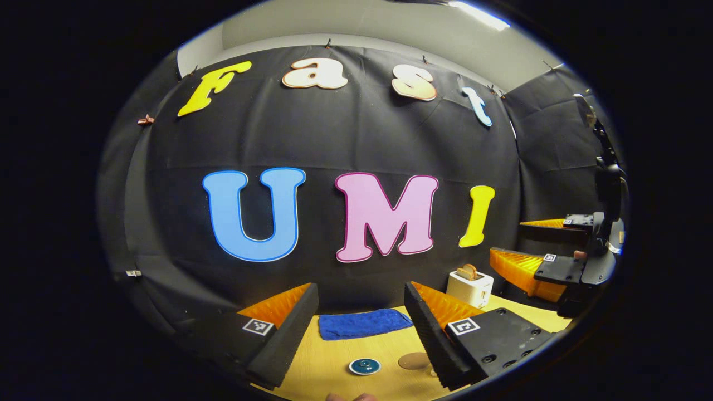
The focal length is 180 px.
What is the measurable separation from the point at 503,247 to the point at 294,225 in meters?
0.969

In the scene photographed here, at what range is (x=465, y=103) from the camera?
2.006 feet

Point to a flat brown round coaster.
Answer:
(414, 360)

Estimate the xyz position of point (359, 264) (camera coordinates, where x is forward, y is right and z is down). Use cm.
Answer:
(55.7, -0.4, 22.0)

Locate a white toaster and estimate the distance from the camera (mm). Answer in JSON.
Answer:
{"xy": [469, 288], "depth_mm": 532}

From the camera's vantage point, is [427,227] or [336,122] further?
[427,227]

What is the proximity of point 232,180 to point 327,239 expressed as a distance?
1.173 feet

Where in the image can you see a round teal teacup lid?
(364,365)

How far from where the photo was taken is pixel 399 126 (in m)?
0.572

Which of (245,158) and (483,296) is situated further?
(483,296)

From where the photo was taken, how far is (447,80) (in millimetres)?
594

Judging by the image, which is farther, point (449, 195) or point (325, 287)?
point (449, 195)

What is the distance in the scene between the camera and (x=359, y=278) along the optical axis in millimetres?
568

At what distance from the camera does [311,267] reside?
0.519 m

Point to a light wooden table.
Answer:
[334, 362]

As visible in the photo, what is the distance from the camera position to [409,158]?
58.0 cm

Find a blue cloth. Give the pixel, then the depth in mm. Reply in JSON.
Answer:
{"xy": [362, 324], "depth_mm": 546}

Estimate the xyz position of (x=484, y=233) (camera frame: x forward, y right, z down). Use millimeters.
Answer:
(664, 560, 147)

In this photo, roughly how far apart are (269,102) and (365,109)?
340 millimetres

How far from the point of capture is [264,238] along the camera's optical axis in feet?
1.515

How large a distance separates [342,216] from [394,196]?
17.6 cm

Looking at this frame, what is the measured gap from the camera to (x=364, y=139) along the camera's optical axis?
1.788ft
